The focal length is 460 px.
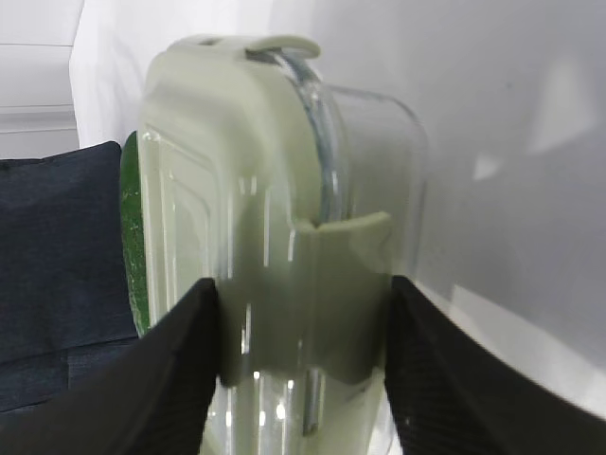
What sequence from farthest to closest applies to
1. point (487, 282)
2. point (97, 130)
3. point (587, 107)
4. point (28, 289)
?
point (97, 130)
point (28, 289)
point (487, 282)
point (587, 107)

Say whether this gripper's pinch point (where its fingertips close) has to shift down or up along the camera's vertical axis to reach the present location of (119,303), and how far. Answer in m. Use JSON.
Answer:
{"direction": "down", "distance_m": 0.055}

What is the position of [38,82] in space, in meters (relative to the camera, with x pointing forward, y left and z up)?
(0.898, 0.512, 0.244)

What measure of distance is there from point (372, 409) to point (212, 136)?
71mm

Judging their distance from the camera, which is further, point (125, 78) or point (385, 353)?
point (125, 78)

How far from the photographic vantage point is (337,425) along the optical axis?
0.099 metres

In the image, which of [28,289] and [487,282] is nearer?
[487,282]

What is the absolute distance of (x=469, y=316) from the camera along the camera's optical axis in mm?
123

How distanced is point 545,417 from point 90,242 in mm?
417

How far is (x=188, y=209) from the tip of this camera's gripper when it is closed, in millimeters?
39

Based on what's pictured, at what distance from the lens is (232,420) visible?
0.348ft

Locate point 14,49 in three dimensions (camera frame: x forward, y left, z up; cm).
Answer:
(74.7, 46.4, 25.6)

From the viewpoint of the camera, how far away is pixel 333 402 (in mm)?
97

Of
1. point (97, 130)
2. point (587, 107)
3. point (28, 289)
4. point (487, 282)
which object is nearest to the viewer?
point (587, 107)

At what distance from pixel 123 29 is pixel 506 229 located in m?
0.423

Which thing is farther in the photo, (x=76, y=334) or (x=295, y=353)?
(x=76, y=334)

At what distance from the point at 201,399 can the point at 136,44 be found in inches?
14.53

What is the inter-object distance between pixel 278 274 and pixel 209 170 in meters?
0.030

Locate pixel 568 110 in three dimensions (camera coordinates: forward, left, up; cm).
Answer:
(9.3, -5.2, 2.0)

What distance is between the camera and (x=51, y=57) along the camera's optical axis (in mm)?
799

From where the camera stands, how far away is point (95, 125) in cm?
67.5

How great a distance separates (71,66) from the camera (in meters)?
0.826

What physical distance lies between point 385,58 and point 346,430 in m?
0.100

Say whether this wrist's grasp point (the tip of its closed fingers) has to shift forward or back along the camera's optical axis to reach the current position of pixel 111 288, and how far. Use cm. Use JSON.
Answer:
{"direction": "forward", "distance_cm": 28.3}

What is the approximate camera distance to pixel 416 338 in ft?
0.296

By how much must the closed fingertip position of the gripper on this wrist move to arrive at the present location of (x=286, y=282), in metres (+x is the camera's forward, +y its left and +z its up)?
(-0.030, 0.003, 0.011)

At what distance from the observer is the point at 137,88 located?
416mm
